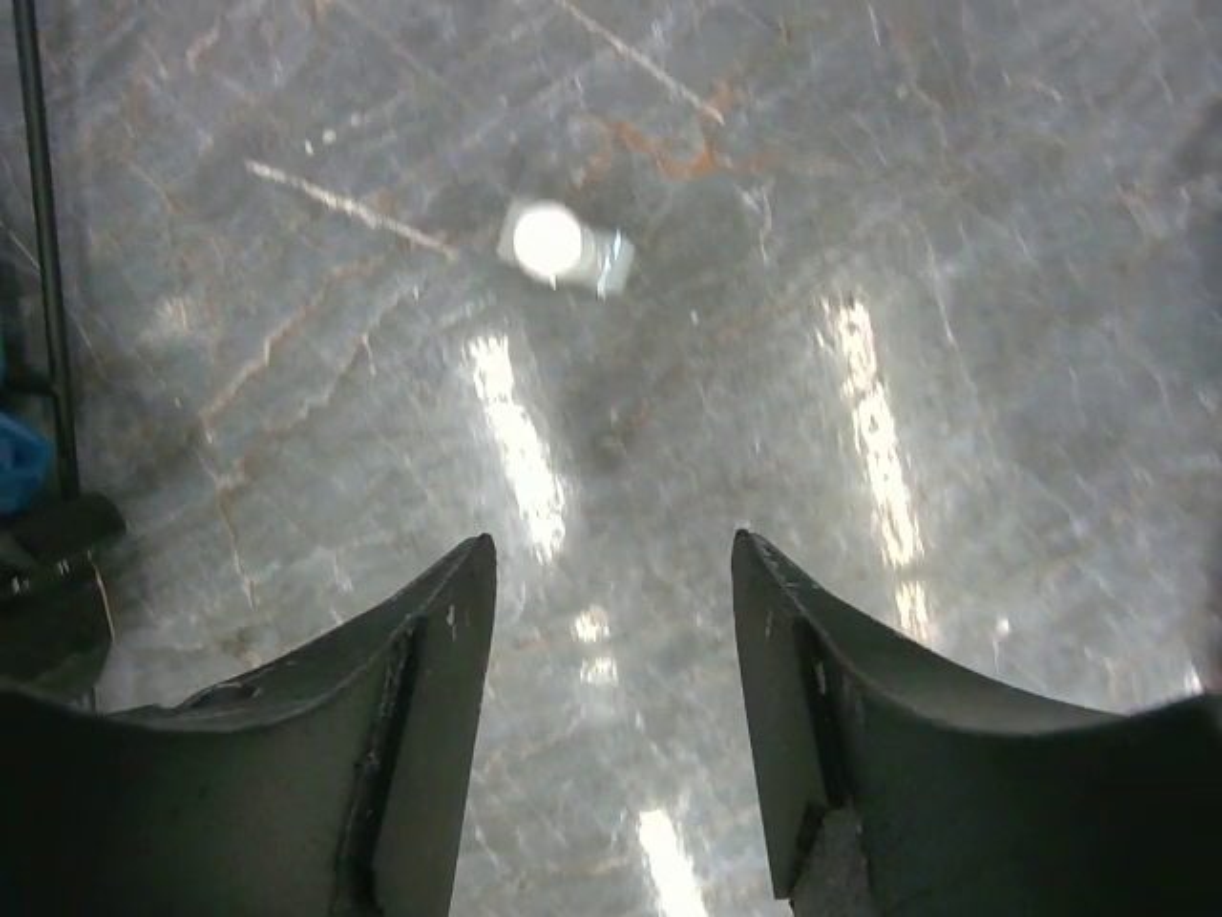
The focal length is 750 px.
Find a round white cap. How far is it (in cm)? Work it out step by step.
Position in the image: (548, 230)
Edges: (547, 203), (547, 277)
Span in pixels = 277 - 203 = 74 px
Real span ~ 1.6 cm
Depth = focal length * real span / span in pixels = 750 * 1.6 / 74 = 16.2 cm
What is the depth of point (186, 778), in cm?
4.7
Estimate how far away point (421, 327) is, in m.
0.234
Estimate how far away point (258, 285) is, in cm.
23.3
